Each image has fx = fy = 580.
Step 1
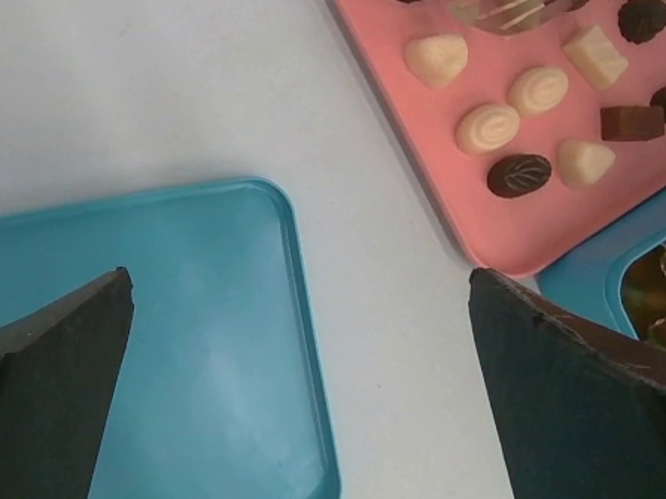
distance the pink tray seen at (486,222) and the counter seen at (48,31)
25.4 cm
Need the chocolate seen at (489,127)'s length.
3.8 cm
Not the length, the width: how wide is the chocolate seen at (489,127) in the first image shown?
2.5 cm
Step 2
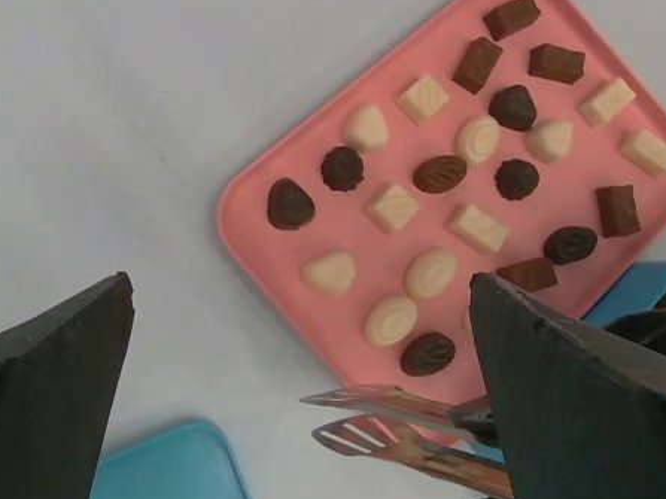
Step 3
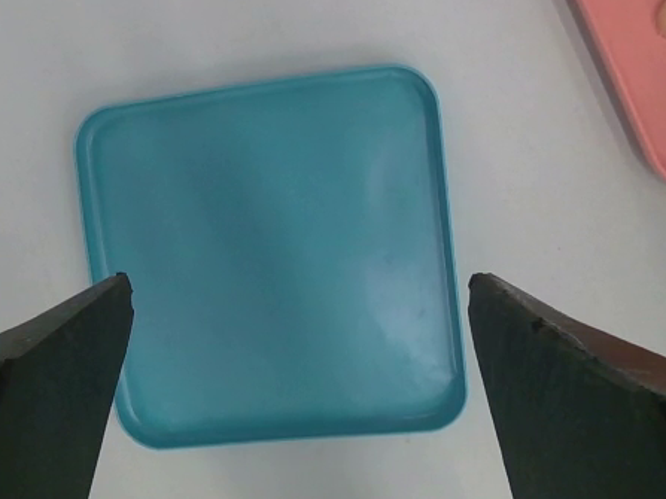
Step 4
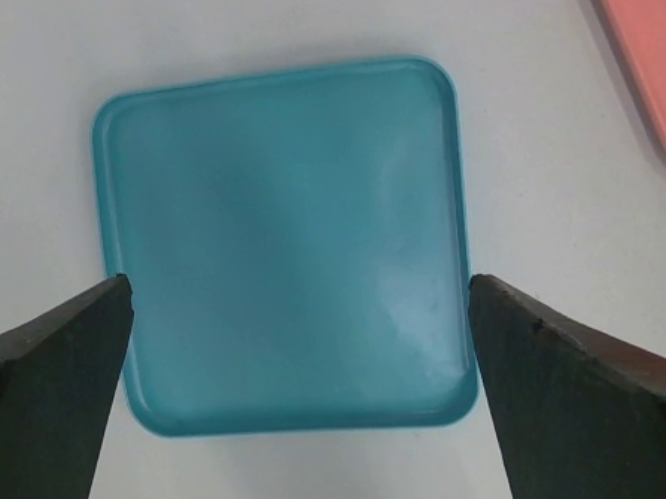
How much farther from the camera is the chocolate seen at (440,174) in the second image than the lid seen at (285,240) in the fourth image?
8.5 cm
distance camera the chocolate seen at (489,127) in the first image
32.4 cm
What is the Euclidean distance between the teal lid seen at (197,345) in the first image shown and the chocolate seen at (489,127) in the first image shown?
19.7 cm
